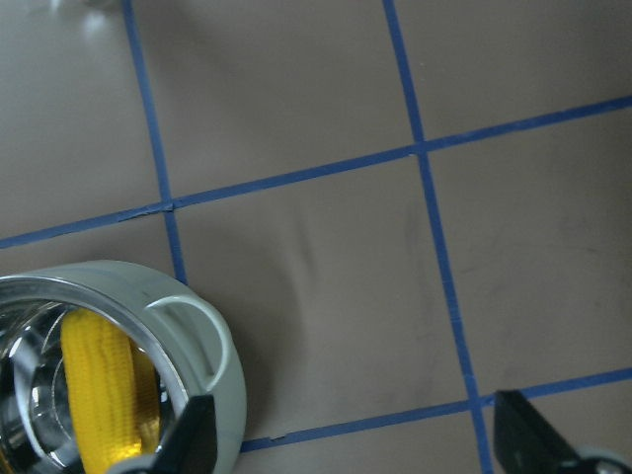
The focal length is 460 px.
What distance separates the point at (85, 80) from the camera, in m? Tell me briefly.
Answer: Seen from the camera, the point at (85, 80) lies at a depth of 0.441 metres.
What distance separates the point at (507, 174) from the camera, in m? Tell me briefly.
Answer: Seen from the camera, the point at (507, 174) lies at a depth of 0.412 metres.
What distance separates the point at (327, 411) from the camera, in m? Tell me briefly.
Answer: Seen from the camera, the point at (327, 411) lies at a depth of 0.423 metres.
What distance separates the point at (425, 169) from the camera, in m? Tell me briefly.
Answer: Seen from the camera, the point at (425, 169) lies at a depth of 0.417 metres.
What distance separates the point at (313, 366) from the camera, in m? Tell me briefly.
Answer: Seen from the camera, the point at (313, 366) lies at a depth of 0.424 metres.
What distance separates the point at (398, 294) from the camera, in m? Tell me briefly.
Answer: Seen from the camera, the point at (398, 294) lies at a depth of 0.419 metres.
